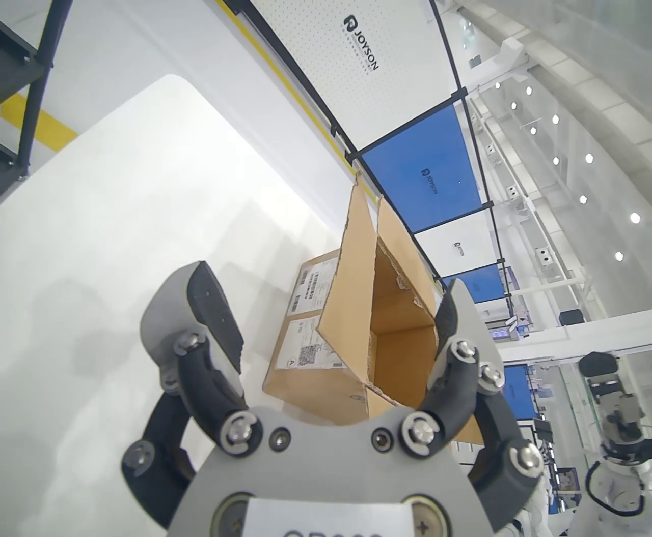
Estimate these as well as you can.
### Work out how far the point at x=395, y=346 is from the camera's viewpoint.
The point at x=395, y=346 sits about 57.8 cm away.

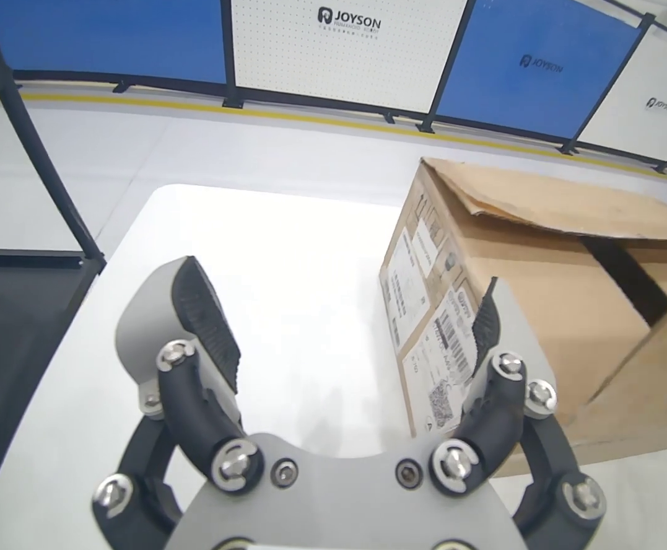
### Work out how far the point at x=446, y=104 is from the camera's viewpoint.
The point at x=446, y=104 sits about 216.3 cm away.

